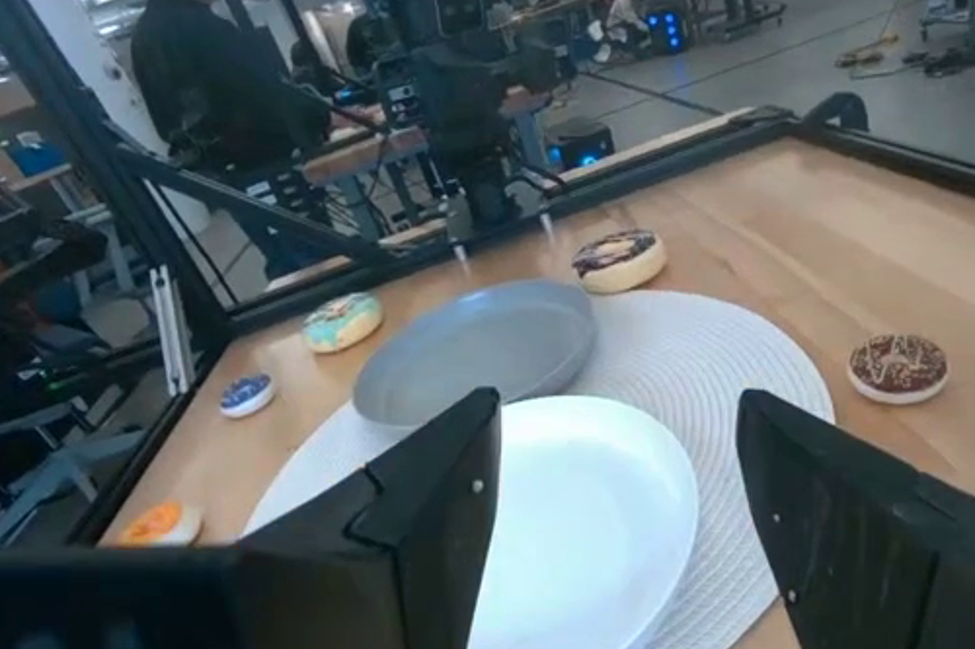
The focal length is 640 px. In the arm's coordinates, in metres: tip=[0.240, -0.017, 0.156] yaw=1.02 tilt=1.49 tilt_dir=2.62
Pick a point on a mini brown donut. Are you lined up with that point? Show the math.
Mini brown donut: at (899, 363)
Going straight down, the gripper lands: below the picture
Gap right in the picture ≈ 0.126 m
Gap up in the picture ≈ 0.204 m
Picture right, in the arm's axes = (cos(yaw), sin(yaw)) = (cos(1.02), sin(1.02)) = (0.523, 0.852)
Picture up, in the arm's axes = (-sin(yaw), cos(yaw)) = (-0.852, 0.523)
Move = gap right × picture right + gap up × picture up = 0.126 × (0.523, 0.852) + 0.204 × (-0.852, 0.523) = (-0.108, 0.214) m
New position = tip + move = (0.240, -0.017) + (-0.108, 0.214) = (0.132, 0.197) m
Distance to move = √((-0.108)² + 0.214²) = 0.240 m
Lined up (within 0.02 m)? 0.240 ≥ 0.02, so no
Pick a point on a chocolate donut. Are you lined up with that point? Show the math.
Chocolate donut: at (617, 264)
Going straight down, the gripper lands: below the picture
Gap right in the picture ≈ -0.010 m
Gap up in the picture ≈ 0.415 m
Picture right, in the arm's axes = (cos(yaw), sin(yaw)) = (cos(1.02), sin(1.02)) = (0.523, 0.852)
Picture up, in the arm's axes = (-sin(yaw), cos(yaw)) = (-0.852, 0.523)
Move = gap right × picture right + gap up × picture up = -0.010 × (0.523, 0.852) + 0.415 × (-0.852, 0.523) = (-0.359, 0.209) m
New position = tip + move = (0.240, -0.017) + (-0.359, 0.209) = (-0.119, 0.192) m
Distance to move = √((-0.359)² + 0.209²) = 0.415 m
Lined up (within 0.02 m)? 0.415 ≥ 0.02, so no
